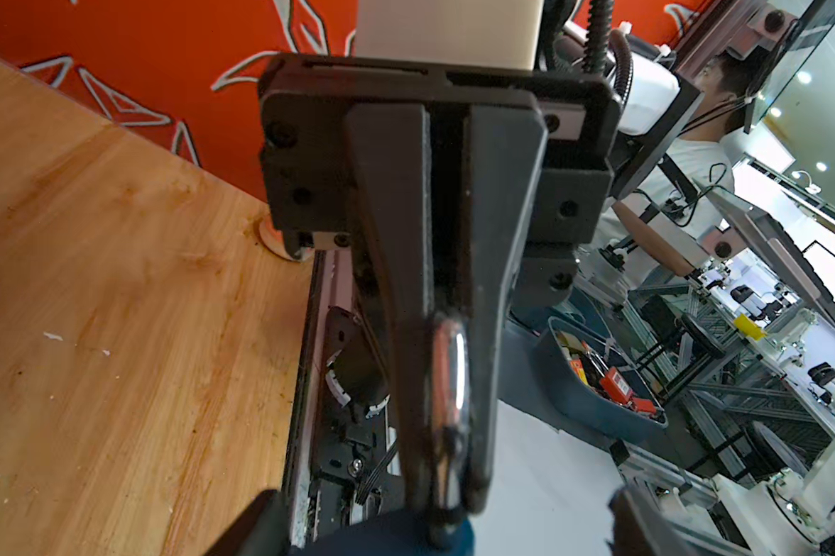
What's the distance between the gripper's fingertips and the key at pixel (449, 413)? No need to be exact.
~0.03 m.
